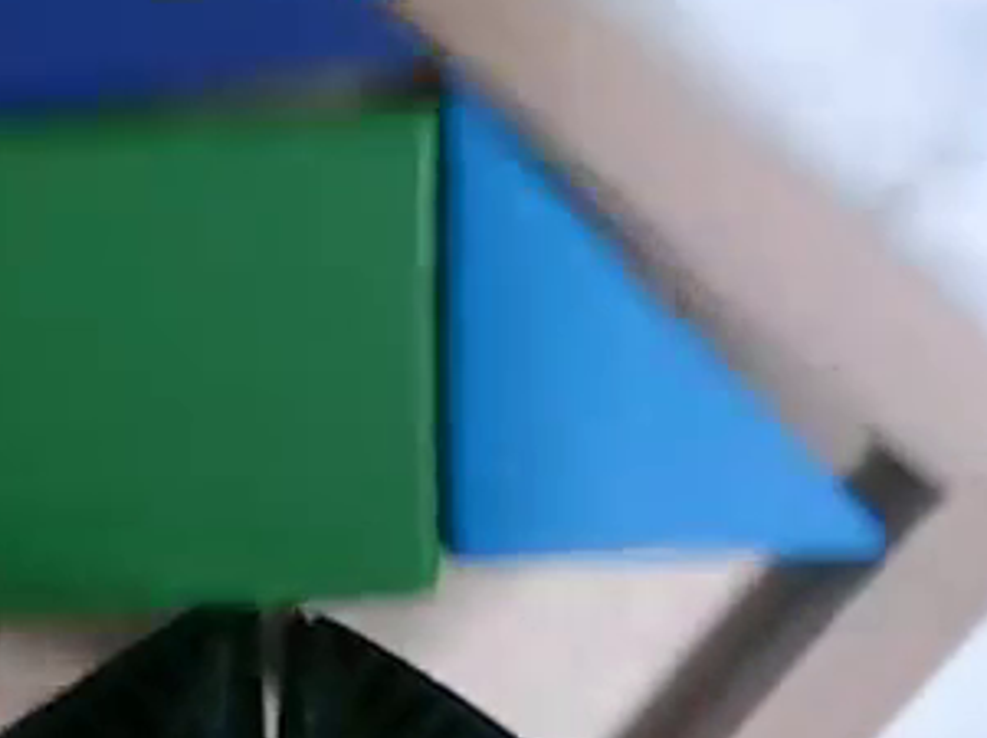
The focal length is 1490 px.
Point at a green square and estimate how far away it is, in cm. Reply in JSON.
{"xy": [188, 293], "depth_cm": 12.4}
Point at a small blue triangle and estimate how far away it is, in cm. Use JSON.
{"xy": [604, 434], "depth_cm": 12.6}
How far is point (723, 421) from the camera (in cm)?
12.6
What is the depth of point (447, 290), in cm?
12.4
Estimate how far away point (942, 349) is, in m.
0.130
